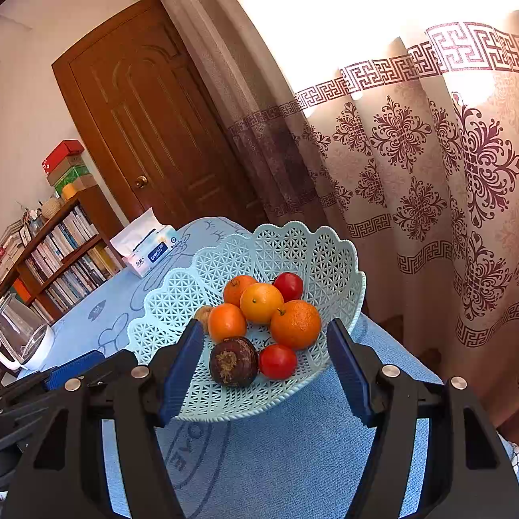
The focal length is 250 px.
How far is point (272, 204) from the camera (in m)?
1.07
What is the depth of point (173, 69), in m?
1.00
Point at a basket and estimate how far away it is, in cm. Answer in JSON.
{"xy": [324, 260], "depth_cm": 22.4}
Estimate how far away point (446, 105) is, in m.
0.21
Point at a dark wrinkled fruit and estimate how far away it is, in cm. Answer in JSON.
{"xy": [233, 365], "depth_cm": 17.2}
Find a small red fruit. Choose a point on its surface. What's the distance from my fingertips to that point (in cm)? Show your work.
Where the fingertips would meet: pixel (265, 329), depth ≈ 12.9 cm
Small red fruit: pixel (278, 361), depth ≈ 16.1 cm
Ahead = object depth - fingertip depth = 16.1 - 12.9 = 3.2 cm
Right of the fingertips ≈ 0.9 cm
Down from the fingertips ≈ 3.3 cm
Distance = sqrt(ahead^2 + right^2 + down^2) = sqrt(3.2^2 + 0.9^2 + 3.3^2) = 4.7 cm
